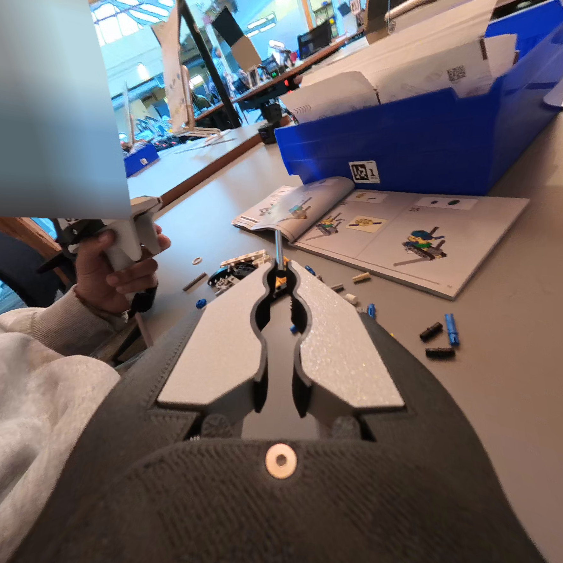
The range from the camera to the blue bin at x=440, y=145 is 9.4 inches.
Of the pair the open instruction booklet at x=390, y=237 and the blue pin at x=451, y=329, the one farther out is the open instruction booklet.
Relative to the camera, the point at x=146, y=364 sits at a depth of 2.9 inches.
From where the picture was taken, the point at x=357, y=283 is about 9.3 inches away.
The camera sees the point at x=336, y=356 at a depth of 3.0 inches.
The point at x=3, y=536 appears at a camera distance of 4.7 inches.
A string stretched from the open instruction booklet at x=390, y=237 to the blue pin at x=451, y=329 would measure 4.7 inches.
